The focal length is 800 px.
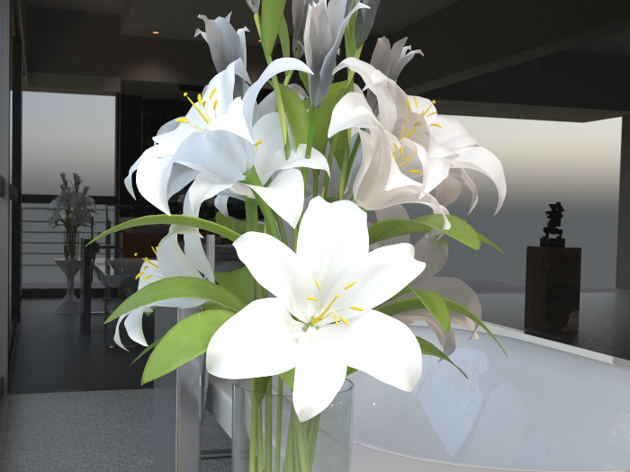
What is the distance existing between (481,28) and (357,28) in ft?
13.3

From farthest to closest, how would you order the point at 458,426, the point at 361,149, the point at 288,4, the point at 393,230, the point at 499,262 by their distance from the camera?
the point at 499,262 → the point at 288,4 → the point at 458,426 → the point at 361,149 → the point at 393,230

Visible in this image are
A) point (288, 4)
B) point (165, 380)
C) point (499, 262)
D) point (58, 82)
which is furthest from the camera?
point (499, 262)

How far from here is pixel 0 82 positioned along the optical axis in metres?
4.51

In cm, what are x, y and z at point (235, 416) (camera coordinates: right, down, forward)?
(-9, 20, 89)

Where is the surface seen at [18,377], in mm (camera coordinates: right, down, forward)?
(-1489, 710, 3913)

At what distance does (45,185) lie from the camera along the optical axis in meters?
3.93

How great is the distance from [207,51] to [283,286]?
11.9 feet

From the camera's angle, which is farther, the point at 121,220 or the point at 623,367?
the point at 121,220

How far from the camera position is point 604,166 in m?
5.02

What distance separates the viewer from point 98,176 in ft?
13.2

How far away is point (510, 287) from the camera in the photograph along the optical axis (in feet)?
15.9

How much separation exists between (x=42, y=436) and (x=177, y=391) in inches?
63.5

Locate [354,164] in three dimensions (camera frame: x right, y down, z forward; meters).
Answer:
(0.05, -0.09, 1.03)

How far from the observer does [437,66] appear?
463cm

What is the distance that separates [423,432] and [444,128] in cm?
217

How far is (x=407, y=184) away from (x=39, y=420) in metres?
3.13

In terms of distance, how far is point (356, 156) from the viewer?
3.39 feet

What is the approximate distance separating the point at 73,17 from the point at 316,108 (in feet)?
11.5

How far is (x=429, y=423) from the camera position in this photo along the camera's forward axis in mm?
2913

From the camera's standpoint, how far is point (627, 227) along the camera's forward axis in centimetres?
509

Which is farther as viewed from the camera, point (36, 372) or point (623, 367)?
point (36, 372)

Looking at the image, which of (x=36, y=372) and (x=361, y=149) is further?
(x=36, y=372)
